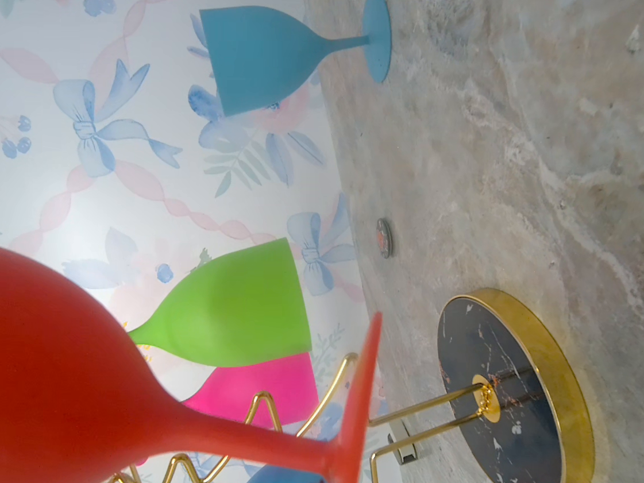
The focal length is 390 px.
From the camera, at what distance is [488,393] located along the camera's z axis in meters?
0.281

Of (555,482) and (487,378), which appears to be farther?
(487,378)

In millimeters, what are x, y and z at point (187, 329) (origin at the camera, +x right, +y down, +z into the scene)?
(-87, 55, 249)

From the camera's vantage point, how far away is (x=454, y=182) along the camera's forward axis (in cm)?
31.7

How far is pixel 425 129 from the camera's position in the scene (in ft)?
1.141

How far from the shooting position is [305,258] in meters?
0.695

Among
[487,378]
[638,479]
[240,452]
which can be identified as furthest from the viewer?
[487,378]

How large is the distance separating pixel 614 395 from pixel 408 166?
0.260 metres

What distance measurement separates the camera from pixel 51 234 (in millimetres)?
641

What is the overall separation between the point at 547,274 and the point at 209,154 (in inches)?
22.47

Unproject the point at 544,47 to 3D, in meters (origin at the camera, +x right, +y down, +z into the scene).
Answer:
(0.115, -0.092, 0.206)

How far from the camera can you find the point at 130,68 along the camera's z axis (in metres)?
0.655

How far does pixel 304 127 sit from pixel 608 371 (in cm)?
58.4

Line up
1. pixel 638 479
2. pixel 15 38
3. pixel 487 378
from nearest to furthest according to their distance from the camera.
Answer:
pixel 638 479 < pixel 487 378 < pixel 15 38

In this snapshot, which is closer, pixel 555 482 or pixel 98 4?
pixel 555 482

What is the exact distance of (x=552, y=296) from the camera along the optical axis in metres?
0.229

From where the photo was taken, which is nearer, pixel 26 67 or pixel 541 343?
pixel 541 343

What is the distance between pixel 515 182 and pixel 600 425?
0.470 feet

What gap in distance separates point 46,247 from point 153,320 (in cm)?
50.2

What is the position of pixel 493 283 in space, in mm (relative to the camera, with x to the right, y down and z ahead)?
(130, 31, 288)

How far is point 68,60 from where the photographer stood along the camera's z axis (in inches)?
25.28

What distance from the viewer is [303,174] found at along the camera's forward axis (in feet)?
2.277

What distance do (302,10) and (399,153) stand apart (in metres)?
0.409
